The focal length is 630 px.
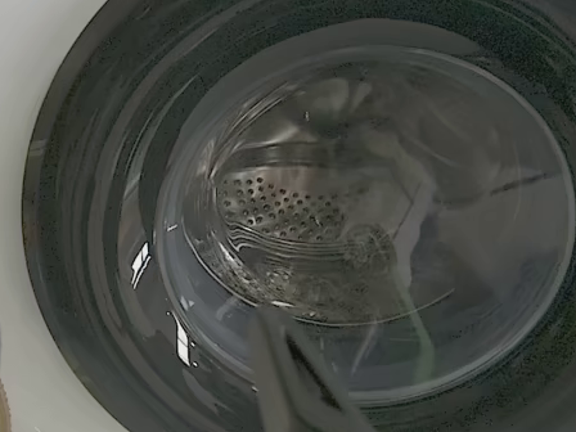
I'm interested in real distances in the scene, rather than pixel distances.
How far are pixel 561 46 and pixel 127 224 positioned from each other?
28.8cm

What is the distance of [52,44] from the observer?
0.40 metres

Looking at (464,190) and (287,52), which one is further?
(464,190)

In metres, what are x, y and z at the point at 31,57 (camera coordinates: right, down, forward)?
(-0.170, -0.107, 0.401)

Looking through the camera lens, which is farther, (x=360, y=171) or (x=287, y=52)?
(x=360, y=171)

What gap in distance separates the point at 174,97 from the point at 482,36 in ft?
0.61

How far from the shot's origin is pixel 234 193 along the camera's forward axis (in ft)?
1.66

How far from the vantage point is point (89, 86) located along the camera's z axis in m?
0.39

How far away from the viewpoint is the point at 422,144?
1.593ft

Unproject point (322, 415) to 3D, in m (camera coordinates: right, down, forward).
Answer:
(0.004, 0.026, 0.086)

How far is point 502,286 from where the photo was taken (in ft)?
1.70

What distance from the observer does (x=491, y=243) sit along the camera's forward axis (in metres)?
0.51

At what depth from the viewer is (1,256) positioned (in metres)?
0.49

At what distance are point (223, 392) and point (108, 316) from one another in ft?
0.39

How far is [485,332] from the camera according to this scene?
52.5cm

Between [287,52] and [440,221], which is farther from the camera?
[440,221]

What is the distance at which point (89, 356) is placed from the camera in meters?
0.49

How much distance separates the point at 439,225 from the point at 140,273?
0.749 ft

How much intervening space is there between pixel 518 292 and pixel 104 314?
30.7 centimetres

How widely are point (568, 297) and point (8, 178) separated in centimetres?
41.3

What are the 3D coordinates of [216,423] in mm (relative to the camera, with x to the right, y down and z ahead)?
(-59, 173, 527)
